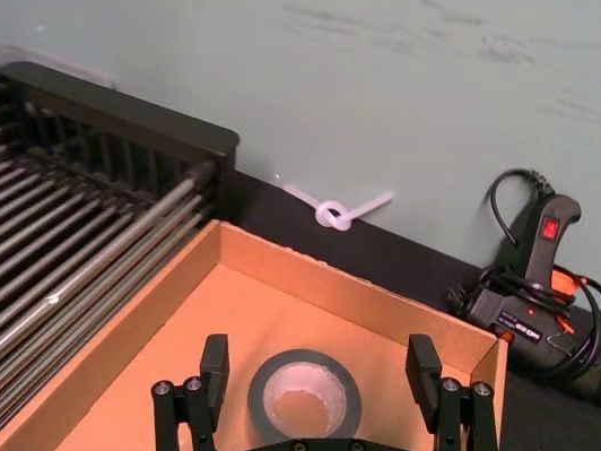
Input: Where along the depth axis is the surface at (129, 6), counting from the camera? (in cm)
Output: 39.2cm
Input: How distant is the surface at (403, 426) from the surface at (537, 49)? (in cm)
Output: 23.4cm
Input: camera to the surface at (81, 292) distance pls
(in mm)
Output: 223mm
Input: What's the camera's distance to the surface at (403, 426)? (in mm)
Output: 253mm
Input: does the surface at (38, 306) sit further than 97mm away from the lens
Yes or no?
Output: yes
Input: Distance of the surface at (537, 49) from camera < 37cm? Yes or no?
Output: yes
